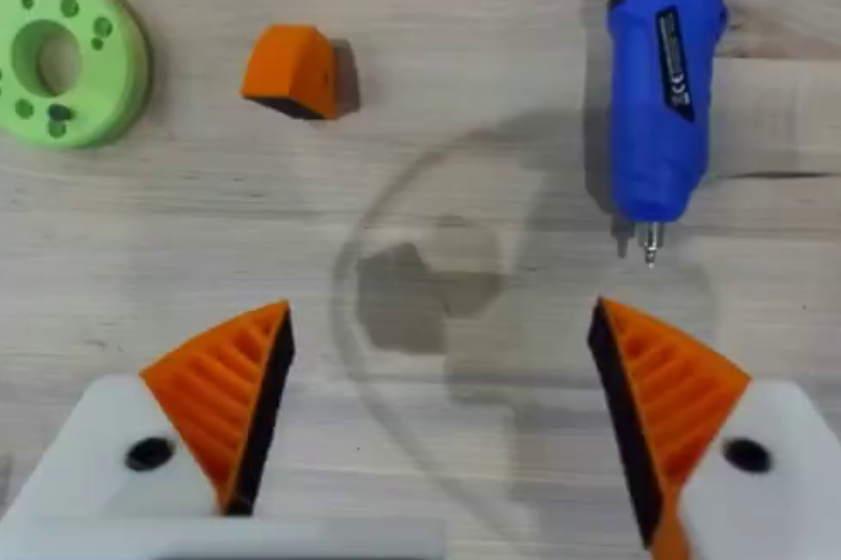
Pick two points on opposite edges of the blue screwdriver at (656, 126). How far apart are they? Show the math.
Actual span ≈ 4.4 cm
Edges: (611, 126), (708, 126)
Span in the image = 708 − 611 = 97 px
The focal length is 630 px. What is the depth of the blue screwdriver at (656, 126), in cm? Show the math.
Depth = focal length × actual span ÷ span in the image = 630 × 4.4 ÷ 97 = 28.6 cm
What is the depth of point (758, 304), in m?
0.34
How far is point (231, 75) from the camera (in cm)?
33.5
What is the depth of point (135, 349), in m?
0.36
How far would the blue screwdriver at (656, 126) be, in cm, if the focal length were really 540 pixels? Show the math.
Depth = focal length × actual span ÷ span in the image = 540 × 4.4 ÷ 97 = 24.5 cm
